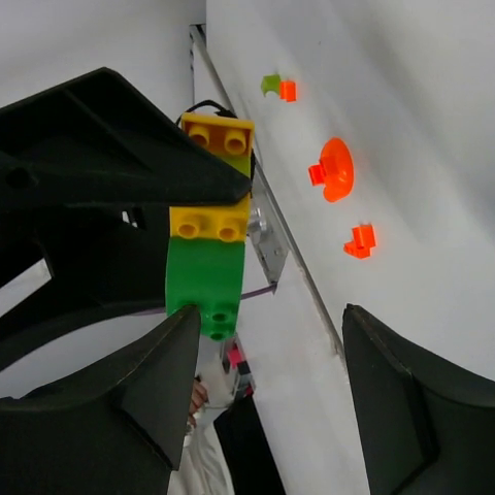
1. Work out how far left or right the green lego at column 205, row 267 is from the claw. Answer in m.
For the fingers to line up with the green lego at column 205, row 267, the hand should shift 0.027 m to the left.
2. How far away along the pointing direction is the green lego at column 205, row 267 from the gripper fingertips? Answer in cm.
Measured along the approach axis, the fingertips are short of the green lego at column 205, row 267 by 2.3 cm.
